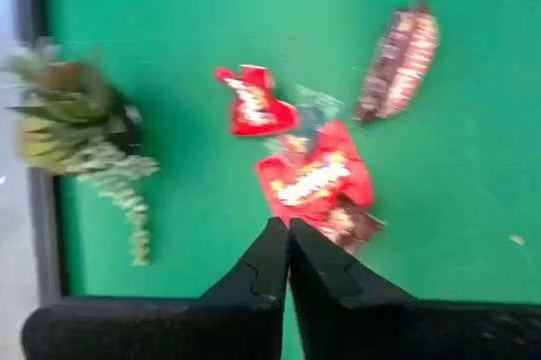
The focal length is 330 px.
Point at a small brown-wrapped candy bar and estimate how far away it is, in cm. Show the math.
Pixel: (395, 73)
Edges: (378, 57), (423, 75)
Span in the image = √((423 - 378)² + (75 - 57)²) = 48 px
Actual span ≈ 3.4 cm
Distance from the camera = focal length · actual span / span in the image = 330 · 3.4 / 48 = 23.4 cm
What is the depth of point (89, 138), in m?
0.275
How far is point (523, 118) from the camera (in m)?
0.222
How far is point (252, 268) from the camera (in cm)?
7.2
